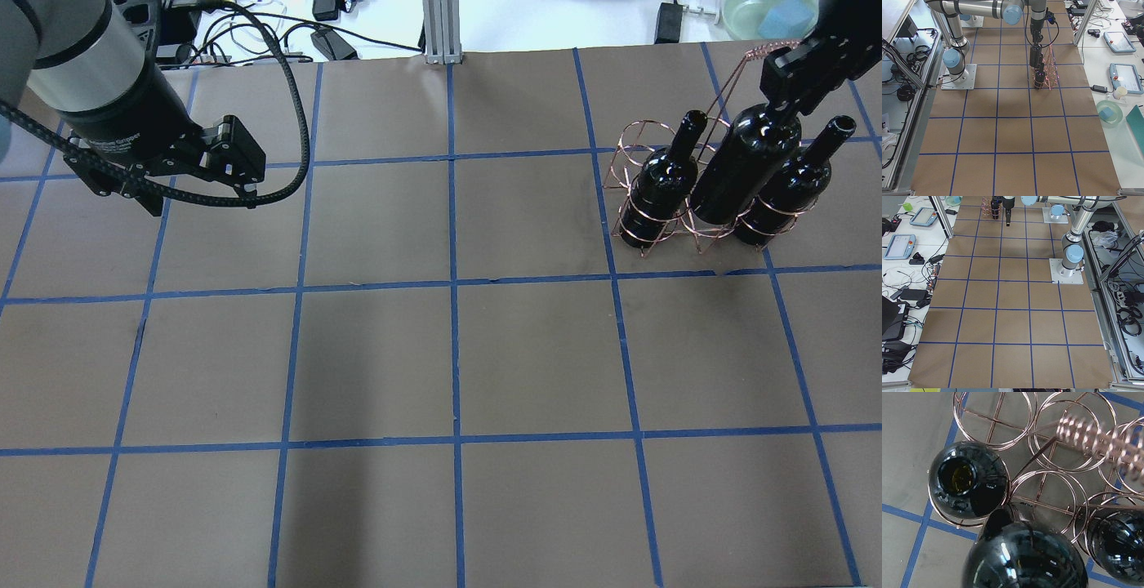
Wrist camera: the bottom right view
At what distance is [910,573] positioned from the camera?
46.4 centimetres

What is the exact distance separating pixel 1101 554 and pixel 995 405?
0.798ft

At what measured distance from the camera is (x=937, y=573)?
0.465m

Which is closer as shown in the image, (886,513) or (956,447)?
(956,447)

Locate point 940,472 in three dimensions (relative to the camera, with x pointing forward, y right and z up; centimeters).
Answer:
(20.7, -4.4, 1.1)

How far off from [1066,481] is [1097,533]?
0.437 feet

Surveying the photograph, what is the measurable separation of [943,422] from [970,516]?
0.206 m

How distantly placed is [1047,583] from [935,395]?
35.5 cm

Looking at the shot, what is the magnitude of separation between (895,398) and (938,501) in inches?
8.93

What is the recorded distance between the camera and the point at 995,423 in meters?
0.457

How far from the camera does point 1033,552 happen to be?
181mm

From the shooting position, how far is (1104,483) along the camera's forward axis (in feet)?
1.524

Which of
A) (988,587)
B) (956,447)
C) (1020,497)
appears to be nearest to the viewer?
(988,587)

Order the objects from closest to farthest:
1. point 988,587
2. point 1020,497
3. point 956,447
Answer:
point 988,587 < point 956,447 < point 1020,497

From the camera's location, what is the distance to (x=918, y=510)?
460mm

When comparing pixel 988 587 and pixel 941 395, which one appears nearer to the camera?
pixel 988 587

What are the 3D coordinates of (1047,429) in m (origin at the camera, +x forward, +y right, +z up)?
(0.461, 0.046, 0.082)

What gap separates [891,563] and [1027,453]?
0.797 feet

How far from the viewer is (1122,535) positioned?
0.996 feet

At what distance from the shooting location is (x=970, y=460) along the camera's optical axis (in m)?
0.208

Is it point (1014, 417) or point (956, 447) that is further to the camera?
point (1014, 417)

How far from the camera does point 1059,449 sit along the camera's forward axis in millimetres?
462

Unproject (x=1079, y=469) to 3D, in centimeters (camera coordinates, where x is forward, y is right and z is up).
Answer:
(45.8, 9.0, 2.7)
